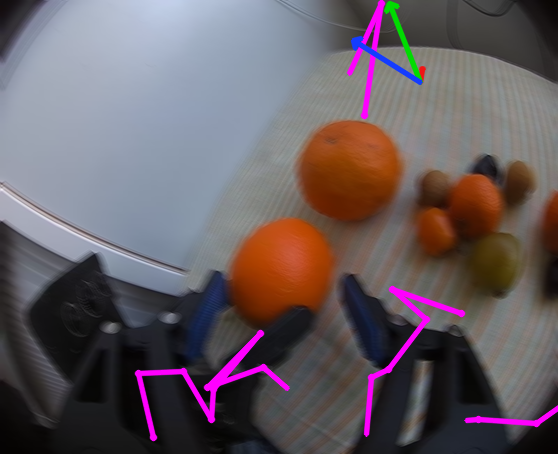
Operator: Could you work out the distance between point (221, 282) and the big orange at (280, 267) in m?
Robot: ~0.033 metres
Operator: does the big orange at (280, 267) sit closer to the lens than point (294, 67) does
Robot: yes
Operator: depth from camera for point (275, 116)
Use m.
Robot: ~0.269 metres
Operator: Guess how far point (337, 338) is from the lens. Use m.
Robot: ~0.123 metres
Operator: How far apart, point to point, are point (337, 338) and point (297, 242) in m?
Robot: ~0.071 metres
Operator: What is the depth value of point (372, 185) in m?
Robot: ~0.109 metres
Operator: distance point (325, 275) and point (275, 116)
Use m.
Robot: ~0.231 metres
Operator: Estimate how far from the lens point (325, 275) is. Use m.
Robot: ~0.121 metres
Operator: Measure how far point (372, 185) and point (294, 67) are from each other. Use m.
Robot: ~0.242 metres
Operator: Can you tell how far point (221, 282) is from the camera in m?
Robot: ~0.111 metres
